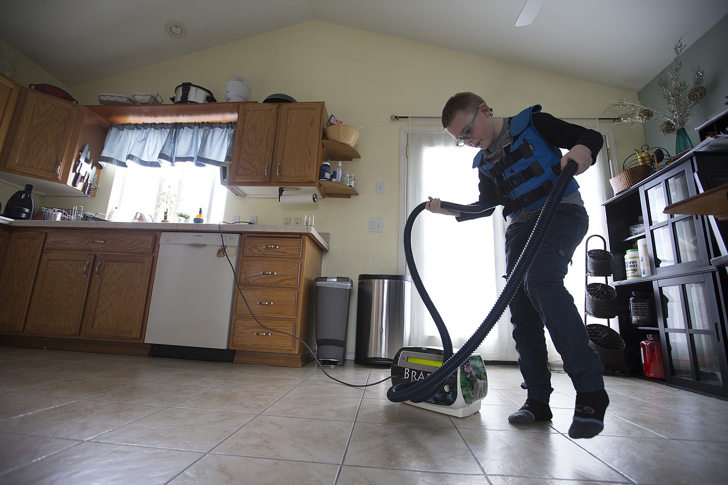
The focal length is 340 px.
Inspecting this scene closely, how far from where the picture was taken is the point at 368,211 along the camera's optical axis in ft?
9.55

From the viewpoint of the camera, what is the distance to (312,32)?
328 centimetres

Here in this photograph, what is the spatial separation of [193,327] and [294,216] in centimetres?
119

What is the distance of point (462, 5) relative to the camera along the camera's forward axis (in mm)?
2631

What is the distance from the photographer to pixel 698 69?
234 cm

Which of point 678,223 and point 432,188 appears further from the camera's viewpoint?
point 432,188

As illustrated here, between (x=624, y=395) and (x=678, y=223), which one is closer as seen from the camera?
(x=624, y=395)

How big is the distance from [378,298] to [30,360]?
6.70ft

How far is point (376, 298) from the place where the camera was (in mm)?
2447

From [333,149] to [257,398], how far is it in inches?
82.7

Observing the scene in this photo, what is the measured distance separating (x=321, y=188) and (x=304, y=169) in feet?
0.69

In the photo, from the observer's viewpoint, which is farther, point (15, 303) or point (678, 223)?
point (15, 303)

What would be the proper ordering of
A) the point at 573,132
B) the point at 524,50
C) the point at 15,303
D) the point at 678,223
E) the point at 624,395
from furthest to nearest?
1. the point at 524,50
2. the point at 15,303
3. the point at 678,223
4. the point at 624,395
5. the point at 573,132

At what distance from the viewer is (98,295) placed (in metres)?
2.35

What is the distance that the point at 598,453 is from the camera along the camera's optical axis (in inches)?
32.8

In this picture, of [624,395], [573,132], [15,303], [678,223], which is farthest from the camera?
[15,303]

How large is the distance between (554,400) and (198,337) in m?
2.05

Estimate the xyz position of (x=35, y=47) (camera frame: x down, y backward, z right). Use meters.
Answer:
(-1.72, -2.96, -2.90)

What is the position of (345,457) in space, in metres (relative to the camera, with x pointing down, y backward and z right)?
(0.48, -0.76, -0.04)

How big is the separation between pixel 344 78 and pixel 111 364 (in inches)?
113

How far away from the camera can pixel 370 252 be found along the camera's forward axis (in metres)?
2.84

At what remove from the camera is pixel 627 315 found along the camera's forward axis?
2.46 metres

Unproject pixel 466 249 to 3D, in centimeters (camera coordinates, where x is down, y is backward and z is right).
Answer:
(6, -279, 85)
